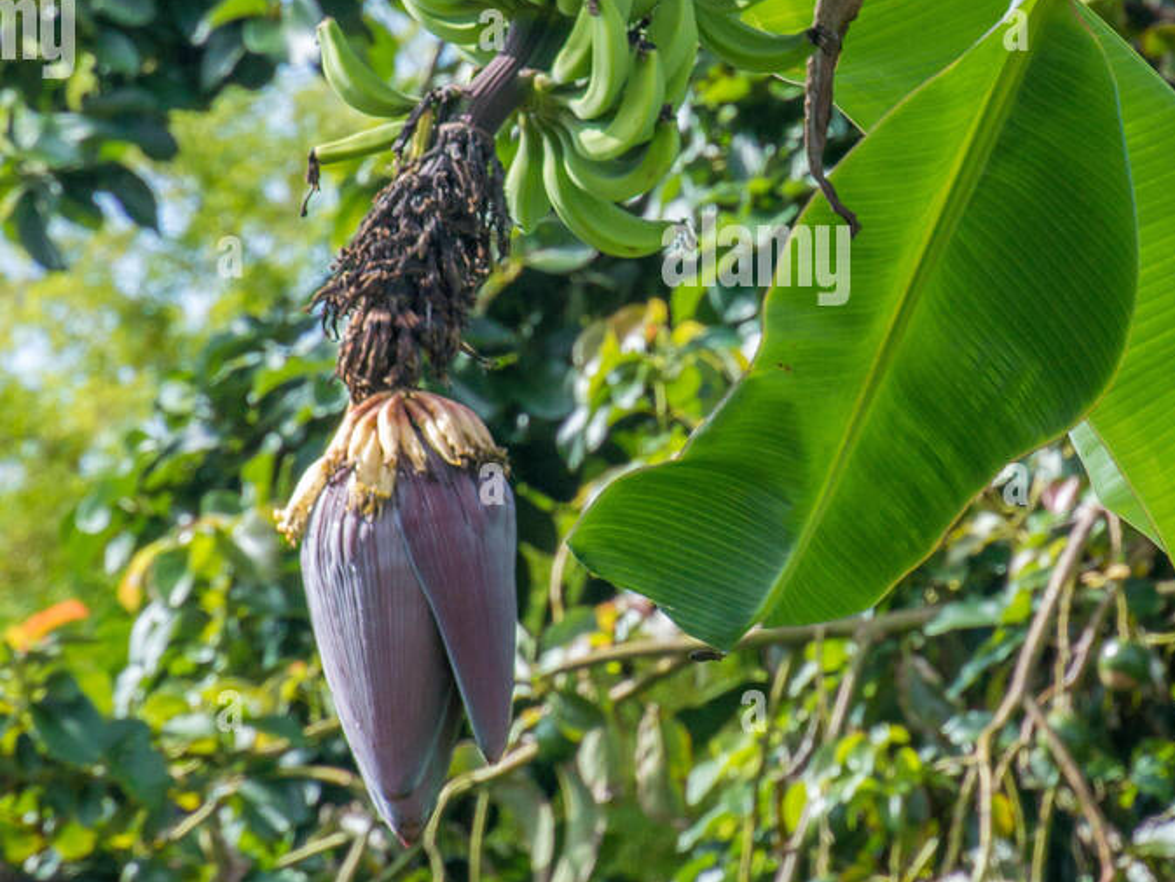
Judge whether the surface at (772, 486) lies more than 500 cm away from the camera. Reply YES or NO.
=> NO
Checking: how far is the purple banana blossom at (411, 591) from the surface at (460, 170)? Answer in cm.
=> 28.1 cm
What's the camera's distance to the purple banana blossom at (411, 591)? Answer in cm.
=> 202.0 cm
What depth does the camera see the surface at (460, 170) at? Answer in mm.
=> 1944 mm
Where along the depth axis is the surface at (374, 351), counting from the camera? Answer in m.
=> 2.012 m
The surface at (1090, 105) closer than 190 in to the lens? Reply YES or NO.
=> YES
